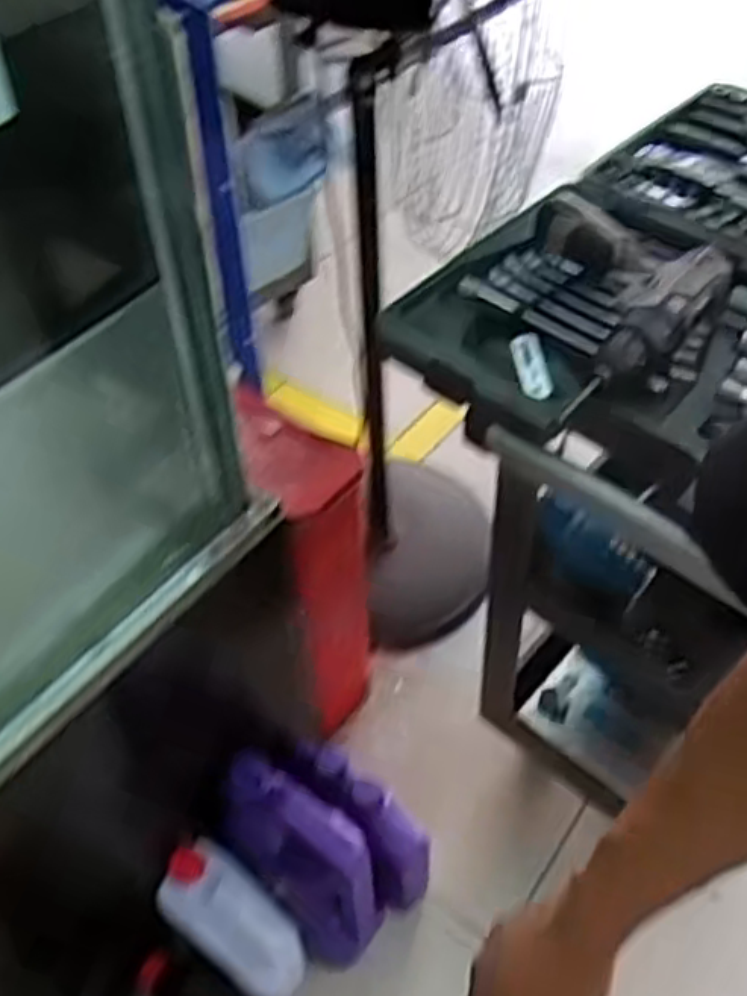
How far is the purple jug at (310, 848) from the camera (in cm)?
119.1
